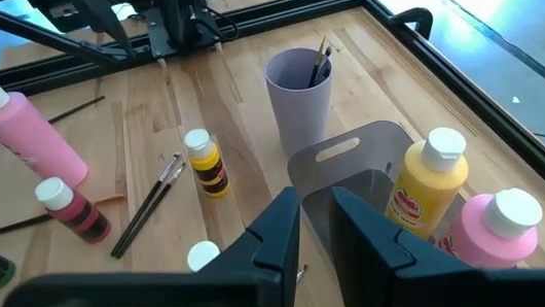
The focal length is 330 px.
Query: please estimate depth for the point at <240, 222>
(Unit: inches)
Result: 15.8
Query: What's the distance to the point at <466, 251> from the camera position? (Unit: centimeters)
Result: 23.0
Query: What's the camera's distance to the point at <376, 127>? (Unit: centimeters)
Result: 36.8
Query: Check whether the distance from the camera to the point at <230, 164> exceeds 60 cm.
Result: no
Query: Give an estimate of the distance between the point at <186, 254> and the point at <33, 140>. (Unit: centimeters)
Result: 21.3
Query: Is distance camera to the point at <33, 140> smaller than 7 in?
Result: no
